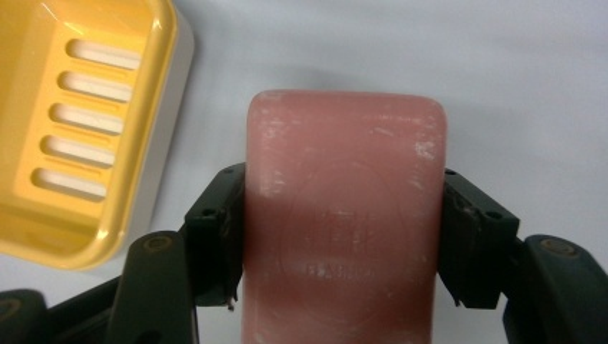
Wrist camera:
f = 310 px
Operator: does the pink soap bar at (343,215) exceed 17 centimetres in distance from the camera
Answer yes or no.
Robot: No
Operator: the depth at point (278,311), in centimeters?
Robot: 7.2 centimetres
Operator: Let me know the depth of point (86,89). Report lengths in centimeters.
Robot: 16.0 centimetres
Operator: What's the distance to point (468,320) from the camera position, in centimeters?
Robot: 15.4 centimetres
